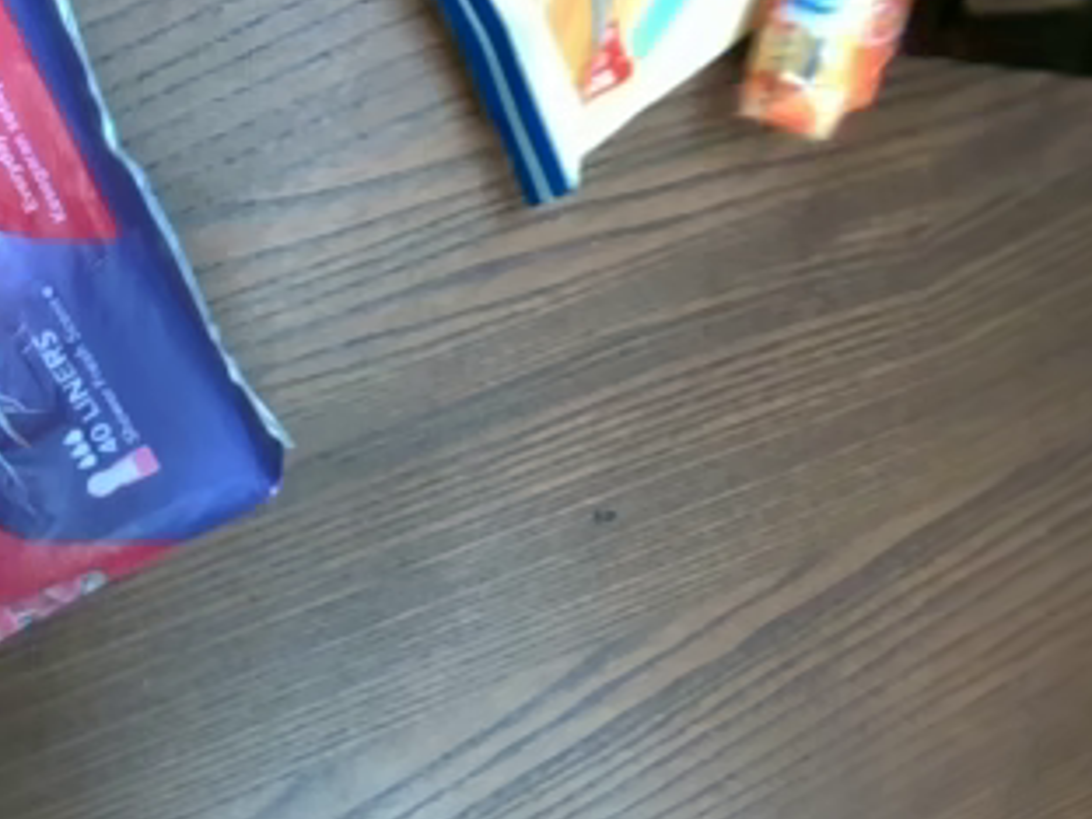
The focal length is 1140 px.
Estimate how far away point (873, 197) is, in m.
0.35
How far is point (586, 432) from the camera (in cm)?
34.5
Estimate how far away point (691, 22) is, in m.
0.30
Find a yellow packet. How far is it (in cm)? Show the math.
Pixel: (824, 43)
Edge pixels: (772, 7), (893, 51)
Size in the image = sqrt((893 - 772)^2 + (51 - 7)^2) = 129 px
True size ≈ 3.5 cm
Depth = focal length * true size / size in the image = 1140 * 3.5 / 129 = 30.9 cm
